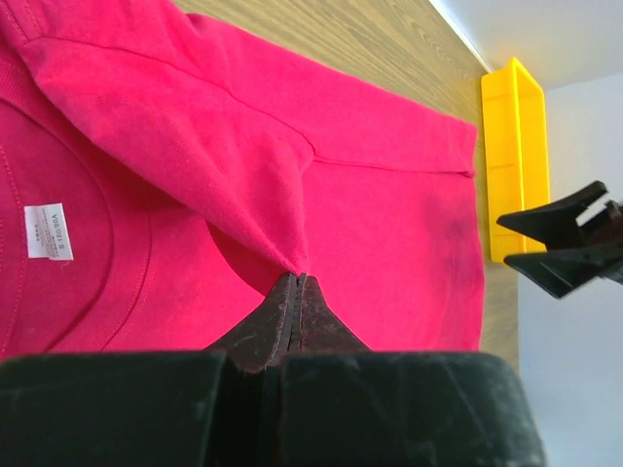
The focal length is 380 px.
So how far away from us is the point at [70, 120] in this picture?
7.2 inches

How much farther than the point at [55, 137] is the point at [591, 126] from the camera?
24.3 inches

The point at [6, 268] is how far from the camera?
6.8 inches

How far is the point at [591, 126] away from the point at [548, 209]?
19.4 inches

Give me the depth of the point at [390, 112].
16.9 inches

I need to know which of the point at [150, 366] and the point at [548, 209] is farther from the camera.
the point at [548, 209]

